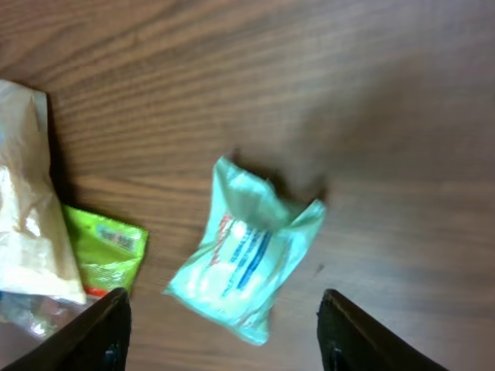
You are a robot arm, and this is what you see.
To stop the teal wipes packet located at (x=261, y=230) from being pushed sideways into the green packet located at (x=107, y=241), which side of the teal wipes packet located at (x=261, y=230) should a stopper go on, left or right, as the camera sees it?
Left
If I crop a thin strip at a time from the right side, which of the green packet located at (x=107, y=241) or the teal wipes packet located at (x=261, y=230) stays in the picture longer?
The green packet
